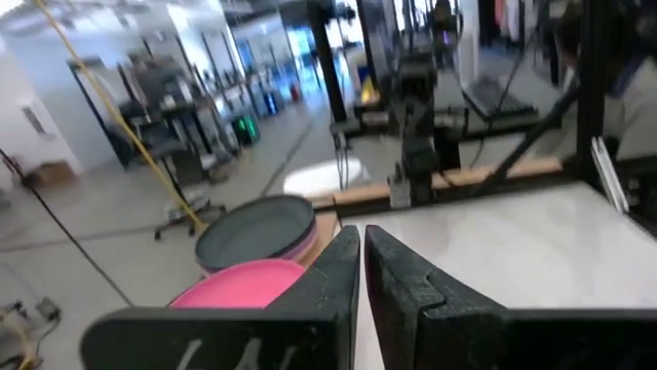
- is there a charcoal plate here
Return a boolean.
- True
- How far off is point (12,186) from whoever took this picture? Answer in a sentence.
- The distance between the lens and point (12,186) is 4.66 meters.
